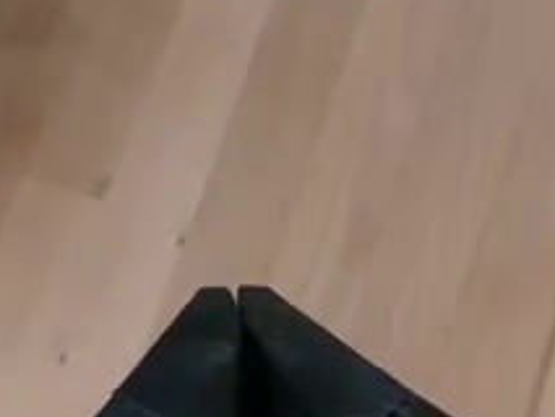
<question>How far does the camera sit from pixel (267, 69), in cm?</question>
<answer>46.0 centimetres</answer>
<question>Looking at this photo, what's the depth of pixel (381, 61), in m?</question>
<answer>0.466 metres</answer>
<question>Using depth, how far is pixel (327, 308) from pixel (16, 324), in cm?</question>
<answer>16.0 centimetres</answer>
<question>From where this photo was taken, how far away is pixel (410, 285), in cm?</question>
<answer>44.6 centimetres</answer>
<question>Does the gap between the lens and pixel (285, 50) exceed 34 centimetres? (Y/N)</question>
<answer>Y</answer>
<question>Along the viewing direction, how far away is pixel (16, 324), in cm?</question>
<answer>42.5 centimetres</answer>
